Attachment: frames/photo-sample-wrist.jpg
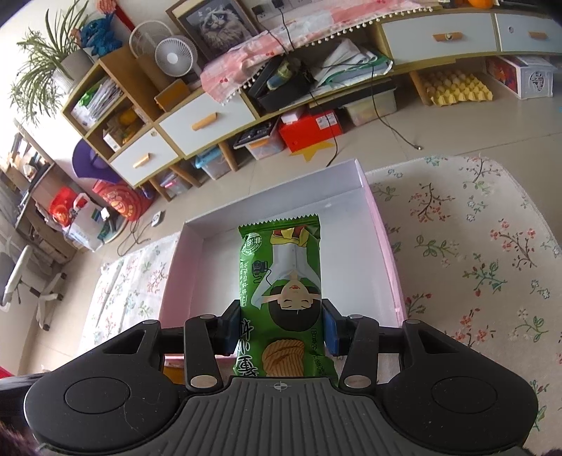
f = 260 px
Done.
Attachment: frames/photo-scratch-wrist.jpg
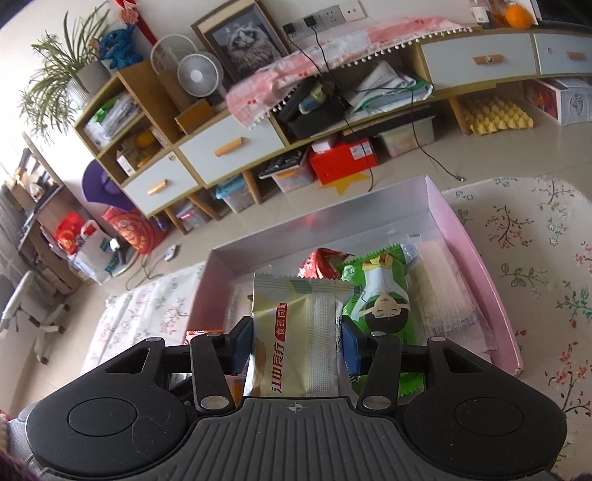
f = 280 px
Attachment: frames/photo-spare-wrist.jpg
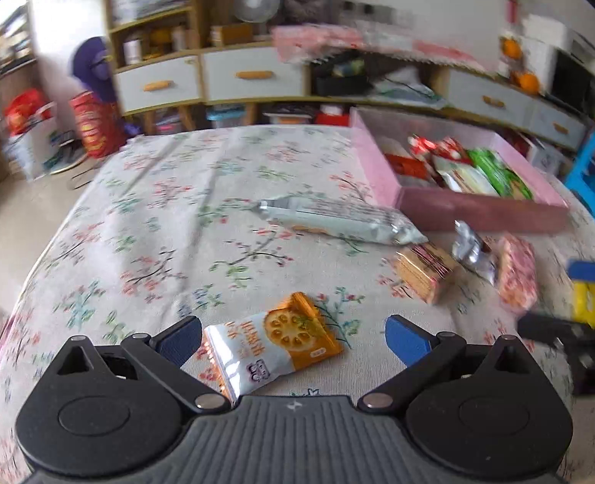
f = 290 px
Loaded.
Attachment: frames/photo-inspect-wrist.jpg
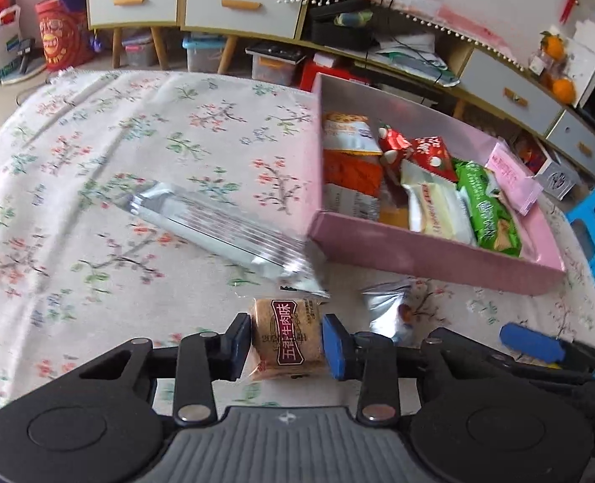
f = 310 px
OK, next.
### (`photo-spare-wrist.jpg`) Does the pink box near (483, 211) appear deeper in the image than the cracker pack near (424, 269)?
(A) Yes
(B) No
A

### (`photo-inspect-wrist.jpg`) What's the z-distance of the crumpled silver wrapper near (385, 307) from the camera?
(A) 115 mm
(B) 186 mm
B

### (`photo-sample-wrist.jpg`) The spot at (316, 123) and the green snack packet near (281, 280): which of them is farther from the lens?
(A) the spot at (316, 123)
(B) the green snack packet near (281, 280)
A

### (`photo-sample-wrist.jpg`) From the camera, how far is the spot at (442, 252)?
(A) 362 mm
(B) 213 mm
B

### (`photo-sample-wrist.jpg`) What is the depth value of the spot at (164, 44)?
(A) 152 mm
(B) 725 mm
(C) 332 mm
B

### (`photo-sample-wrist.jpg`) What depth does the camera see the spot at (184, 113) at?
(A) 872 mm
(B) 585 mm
A

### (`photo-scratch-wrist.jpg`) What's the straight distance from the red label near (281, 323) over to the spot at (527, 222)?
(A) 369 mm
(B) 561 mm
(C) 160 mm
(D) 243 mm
D

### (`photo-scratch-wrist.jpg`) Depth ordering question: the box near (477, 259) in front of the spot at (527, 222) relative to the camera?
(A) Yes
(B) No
A

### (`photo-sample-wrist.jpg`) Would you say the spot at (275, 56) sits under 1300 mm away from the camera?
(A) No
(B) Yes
B

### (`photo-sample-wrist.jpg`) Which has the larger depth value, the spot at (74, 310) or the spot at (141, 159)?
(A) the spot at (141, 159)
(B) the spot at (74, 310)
B

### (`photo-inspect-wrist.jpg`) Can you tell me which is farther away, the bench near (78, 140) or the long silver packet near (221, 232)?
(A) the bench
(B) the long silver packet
A

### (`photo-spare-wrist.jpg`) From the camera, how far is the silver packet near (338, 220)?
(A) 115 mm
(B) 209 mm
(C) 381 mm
B

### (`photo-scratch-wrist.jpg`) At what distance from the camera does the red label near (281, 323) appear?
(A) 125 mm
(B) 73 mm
A

